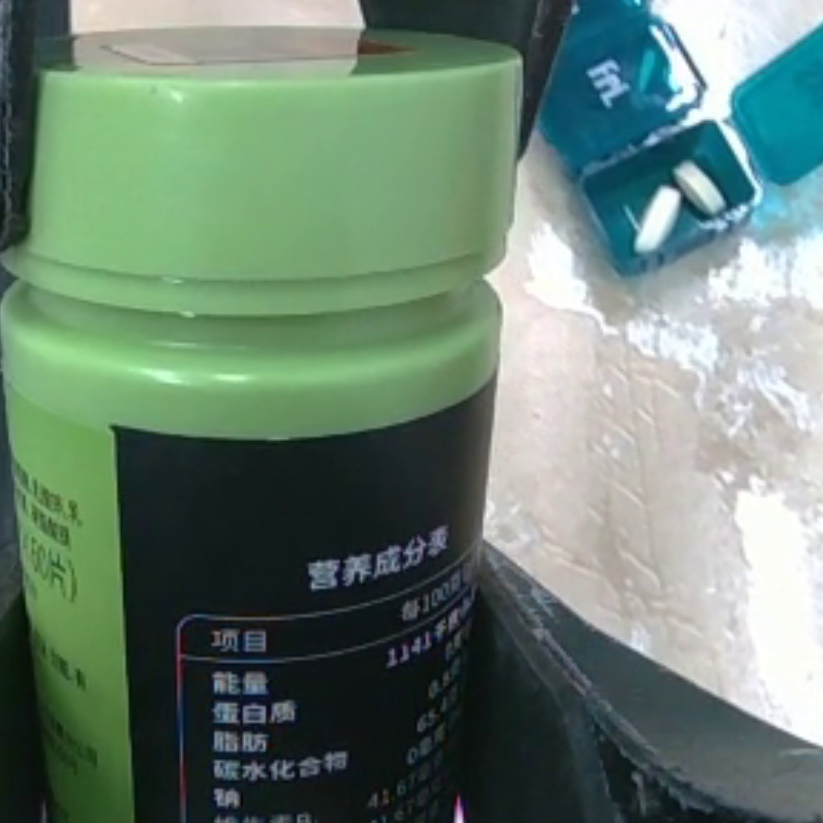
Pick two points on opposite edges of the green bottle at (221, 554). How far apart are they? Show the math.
True size ≈ 4.5 cm
Endpoints: (21, 536), (473, 578)
Size in the image = √((473 − 21)² + (578 − 536)²) = 454 px
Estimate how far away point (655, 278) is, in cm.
29.6
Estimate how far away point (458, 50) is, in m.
0.10
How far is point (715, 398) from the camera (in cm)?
28.7
